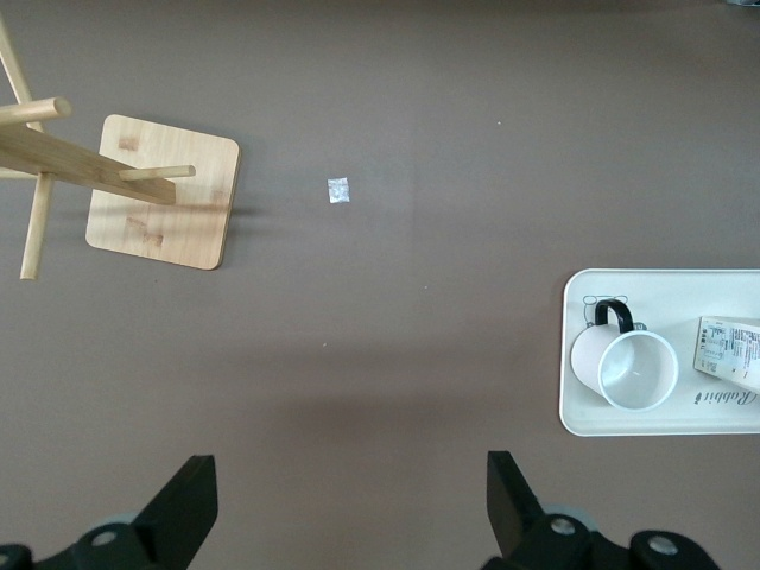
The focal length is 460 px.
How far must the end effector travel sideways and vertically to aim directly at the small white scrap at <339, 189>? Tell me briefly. The move is 4.6 cm left and 15.1 cm up.
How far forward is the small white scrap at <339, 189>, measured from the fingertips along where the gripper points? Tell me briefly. The small white scrap at <339, 189> is 42.1 cm ahead.
